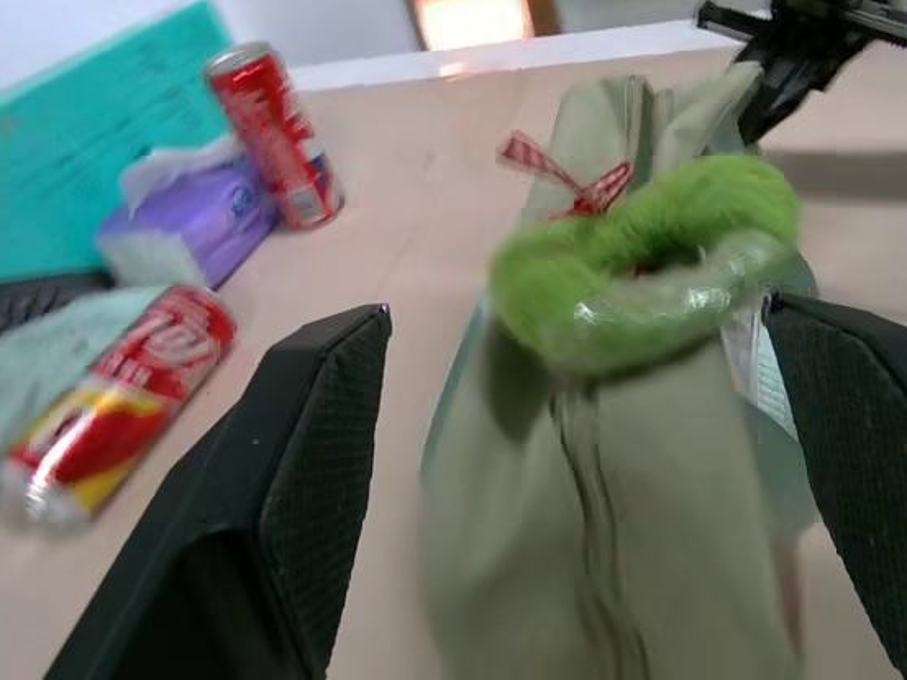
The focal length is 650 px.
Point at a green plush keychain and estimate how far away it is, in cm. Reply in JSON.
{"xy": [712, 222], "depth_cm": 15.5}
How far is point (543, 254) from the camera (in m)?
0.152
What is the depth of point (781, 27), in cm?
29.6
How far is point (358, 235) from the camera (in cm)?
50.6
